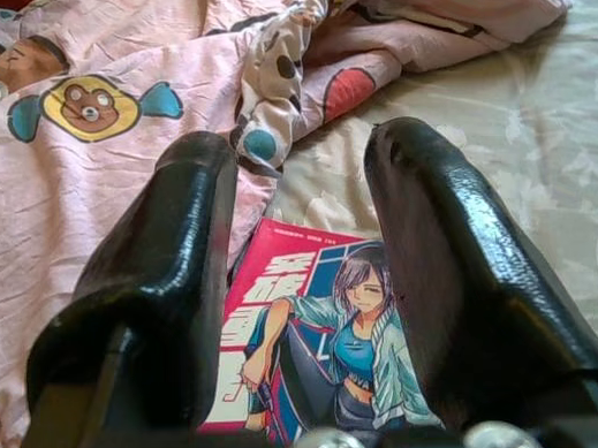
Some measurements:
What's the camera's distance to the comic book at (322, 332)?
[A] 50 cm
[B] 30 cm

[B] 30 cm

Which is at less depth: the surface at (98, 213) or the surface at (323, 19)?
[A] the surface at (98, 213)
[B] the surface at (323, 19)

[A] the surface at (98, 213)

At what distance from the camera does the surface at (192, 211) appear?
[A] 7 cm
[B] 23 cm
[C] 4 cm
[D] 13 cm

[A] 7 cm

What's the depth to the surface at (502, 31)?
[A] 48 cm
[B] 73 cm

[A] 48 cm

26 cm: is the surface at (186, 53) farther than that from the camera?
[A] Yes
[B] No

[A] Yes

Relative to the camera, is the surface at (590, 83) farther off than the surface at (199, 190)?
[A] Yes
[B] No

[A] Yes

